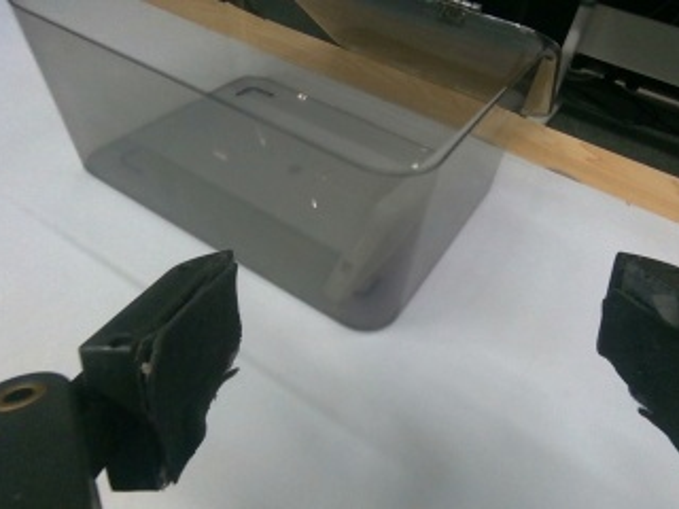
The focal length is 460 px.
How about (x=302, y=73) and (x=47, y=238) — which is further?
(x=302, y=73)

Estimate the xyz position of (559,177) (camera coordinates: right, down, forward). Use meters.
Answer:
(0.161, -0.057, 0.325)

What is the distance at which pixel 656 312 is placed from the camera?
7.4 cm

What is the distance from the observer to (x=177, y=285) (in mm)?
80

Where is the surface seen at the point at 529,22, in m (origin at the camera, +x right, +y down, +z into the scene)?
(0.616, -0.753, 1.442)

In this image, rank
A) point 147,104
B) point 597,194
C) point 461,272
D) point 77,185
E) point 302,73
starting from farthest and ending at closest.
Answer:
1. point 302,73
2. point 597,194
3. point 77,185
4. point 461,272
5. point 147,104

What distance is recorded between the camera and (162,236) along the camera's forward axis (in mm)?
262

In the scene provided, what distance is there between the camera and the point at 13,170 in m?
0.29

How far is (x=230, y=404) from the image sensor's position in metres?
0.20

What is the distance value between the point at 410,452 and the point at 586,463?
0.248 ft

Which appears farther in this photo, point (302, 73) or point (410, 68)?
point (302, 73)

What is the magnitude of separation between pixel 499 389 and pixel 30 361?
20.8 centimetres

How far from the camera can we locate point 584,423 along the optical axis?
0.655 ft

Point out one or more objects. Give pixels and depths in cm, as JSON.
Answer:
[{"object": "box", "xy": [274, 179], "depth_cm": 18.8}]

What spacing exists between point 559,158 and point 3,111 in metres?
0.42

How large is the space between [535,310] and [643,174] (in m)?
0.22

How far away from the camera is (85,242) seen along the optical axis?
0.841 feet

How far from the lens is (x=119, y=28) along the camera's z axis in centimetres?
28.5
